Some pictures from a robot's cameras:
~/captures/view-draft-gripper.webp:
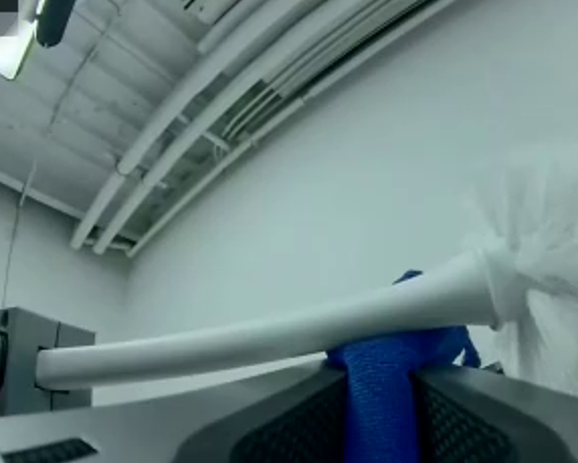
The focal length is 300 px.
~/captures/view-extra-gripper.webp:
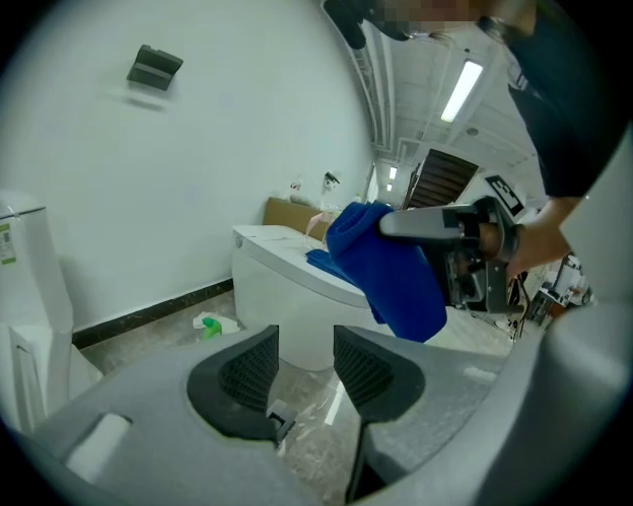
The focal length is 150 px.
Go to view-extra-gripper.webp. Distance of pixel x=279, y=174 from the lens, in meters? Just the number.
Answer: 1.01
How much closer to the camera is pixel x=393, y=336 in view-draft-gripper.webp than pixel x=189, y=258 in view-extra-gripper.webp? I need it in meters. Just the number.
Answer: 0.54
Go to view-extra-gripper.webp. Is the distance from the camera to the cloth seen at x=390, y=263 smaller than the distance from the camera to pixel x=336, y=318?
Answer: Yes.
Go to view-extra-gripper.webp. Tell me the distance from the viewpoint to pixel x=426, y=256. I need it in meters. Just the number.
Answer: 0.16
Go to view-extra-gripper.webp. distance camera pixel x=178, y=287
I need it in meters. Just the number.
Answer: 0.61
